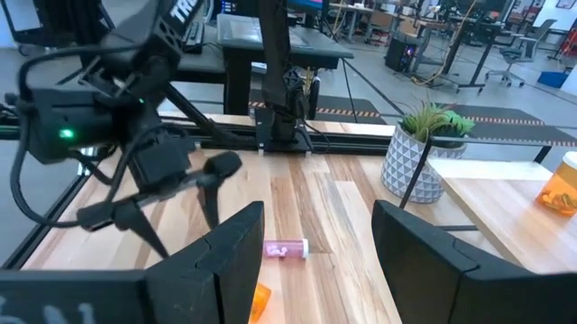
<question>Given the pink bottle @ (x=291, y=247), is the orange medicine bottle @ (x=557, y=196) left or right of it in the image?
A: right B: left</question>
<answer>A</answer>
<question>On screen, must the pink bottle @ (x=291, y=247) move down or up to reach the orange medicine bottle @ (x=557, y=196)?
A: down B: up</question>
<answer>B</answer>
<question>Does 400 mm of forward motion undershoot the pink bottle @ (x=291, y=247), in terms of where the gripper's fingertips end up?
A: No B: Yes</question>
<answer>A</answer>
